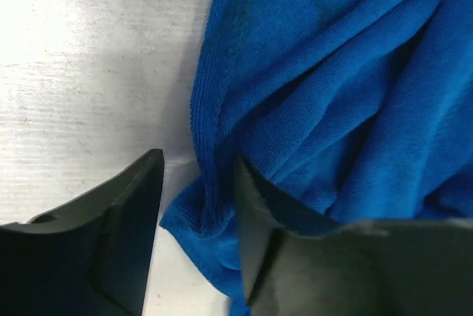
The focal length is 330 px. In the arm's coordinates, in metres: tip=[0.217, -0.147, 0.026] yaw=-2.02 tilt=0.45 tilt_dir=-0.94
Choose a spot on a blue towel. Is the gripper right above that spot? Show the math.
Blue towel: pixel (334, 74)
Where the gripper would land: (195, 153)
Gap right in the image ≈ 0.061 m
Gap up in the image ≈ 0.037 m
Image right, in the arm's axes = (cos(yaw), sin(yaw)) = (cos(-2.02), sin(-2.02)) = (-0.434, -0.901)
Image up, in the arm's axes = (-sin(yaw), cos(yaw)) = (0.901, -0.434)
Move = gap right × image right + gap up × image up = 0.061 × (-0.434, -0.901) + 0.037 × (0.901, -0.434) = (0.007, -0.071) m
Goal = tip + move = (0.217, -0.147) + (0.007, -0.071) = (0.224, -0.218) m
Distance to move = √(0.007² + (-0.071)²) = 0.071 m
Lined up (within 0.02 m)? 0.071 ≥ 0.02, so no
